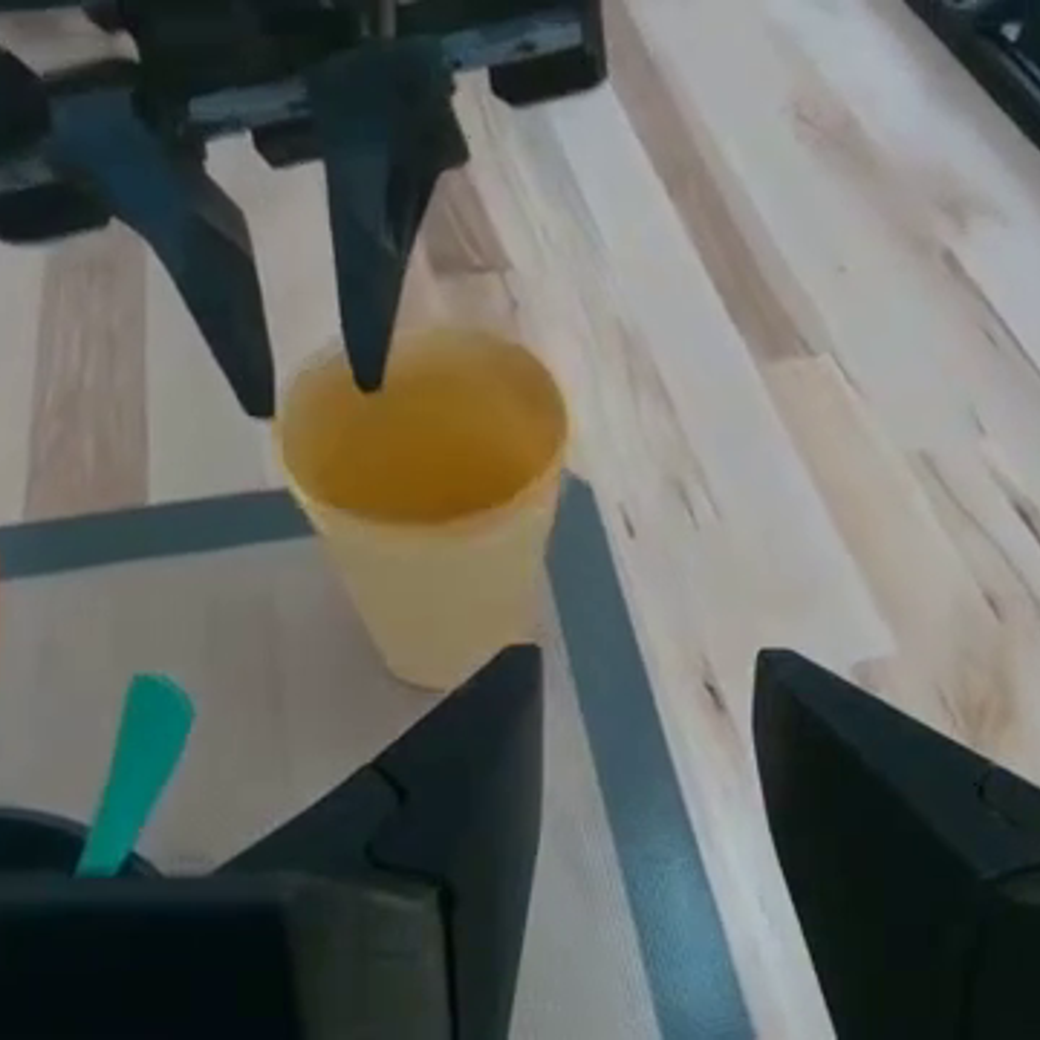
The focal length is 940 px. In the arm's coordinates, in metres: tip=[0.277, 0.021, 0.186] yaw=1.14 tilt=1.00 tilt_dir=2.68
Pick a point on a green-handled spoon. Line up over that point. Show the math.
Green-handled spoon: pixel (114, 827)
Spot straight below the gripper: (566, 1001)
Error right in the picture ~ -0.105 m
Error up in the picture ~ 0.019 m
Picture right, in the arm's axes = (cos(yaw), sin(yaw)) = (cos(1.14), sin(1.14)) = (0.418, 0.909)
Picture up, in the arm's axes = (-sin(yaw), cos(yaw)) = (-0.909, 0.418)
Move = error right * picture right + error up * picture up = -0.105 * (0.418, 0.909) + 0.019 * (-0.909, 0.418) = (-0.061, -0.088) m
Goal = tip + move = (0.277, 0.021) + (-0.061, -0.088) = (0.216, -0.067) m
Distance to move = sqrt((-0.061)**2 + (-0.088)**2) = 0.107 m
Lined up to begin with (within 0.02 m)? 0.107 >= 0.02, so no
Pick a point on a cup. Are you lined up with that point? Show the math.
Cup: pixel (423, 460)
Spot straight below the gripper: (566, 1001)
Error right in the picture ~ -0.049 m
Error up in the picture ~ 0.138 m
Picture right, in the arm's axes = (cos(yaw), sin(yaw)) = (cos(1.14), sin(1.14)) = (0.418, 0.909)
Picture up, in the arm's axes = (-sin(yaw), cos(yaw)) = (-0.909, 0.418)
Move = error right * picture right + error up * picture up = -0.049 * (0.418, 0.909) + 0.138 * (-0.909, 0.418) = (-0.146, 0.013) m
Goal = tip + move = (0.277, 0.021) + (-0.146, 0.013) = (0.131, 0.034) m
Distance to move = sqrt((-0.146)**2 + 0.013**2) = 0.147 m
Lined up (within 0.02 m)? 0.147 >= 0.02, so no
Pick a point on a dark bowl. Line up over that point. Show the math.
Dark bowl: pixel (18, 839)
Spot straight below the gripper: (566, 1001)
Error right in the picture ~ -0.128 m
Error up in the picture ~ 0.017 m
Picture right, in the arm's axes = (cos(yaw), sin(yaw)) = (cos(1.14), sin(1.14)) = (0.418, 0.909)
Picture up, in the arm's axes = (-sin(yaw), cos(yaw)) = (-0.909, 0.418)
Move = error right * picture right + error up * picture up = -0.128 * (0.418, 0.909) + 0.017 * (-0.909, 0.418) = (-0.069, -0.109) m
Goal = tip + move = (0.277, 0.021) + (-0.069, -0.109) = (0.208, -0.088) m
Distance to move = sqrt((-0.069)**2 + (-0.109)**2) = 0.129 m
Lined up to begin with (within 0.02 m)? 0.129 >= 0.02, so no
